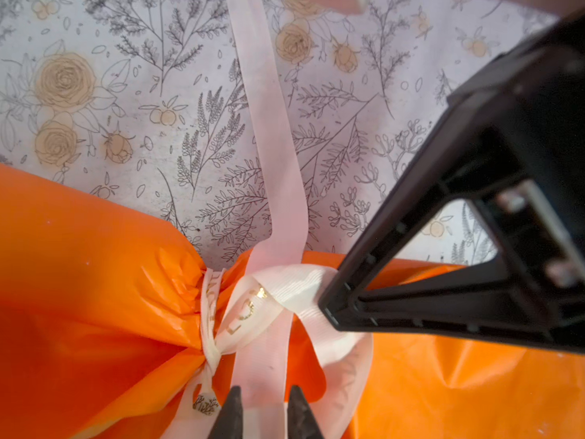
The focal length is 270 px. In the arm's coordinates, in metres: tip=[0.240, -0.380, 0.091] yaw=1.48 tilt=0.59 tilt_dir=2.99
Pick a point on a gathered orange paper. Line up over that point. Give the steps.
Gathered orange paper: pixel (48, 285)
Where the gripper would land: (263, 397)
Offset right in the picture ≈ -0.084 m
Offset up in the picture ≈ 0.038 m
Picture right, in the arm's axes = (cos(yaw), sin(yaw)) = (cos(1.48), sin(1.48)) = (0.091, 0.996)
Picture up, in the arm's axes = (-sin(yaw), cos(yaw)) = (-0.996, 0.091)
Move = offset right × picture right + offset up × picture up = -0.084 × (0.091, 0.996) + 0.038 × (-0.996, 0.091) = (-0.045, -0.080) m
New position = tip + move = (0.240, -0.380) + (-0.045, -0.080) = (0.195, -0.460) m
Length of the move = √((-0.045)² + (-0.080)²) = 0.092 m
Already lined up (within 0.02 m)? 0.092 ≥ 0.02, so no
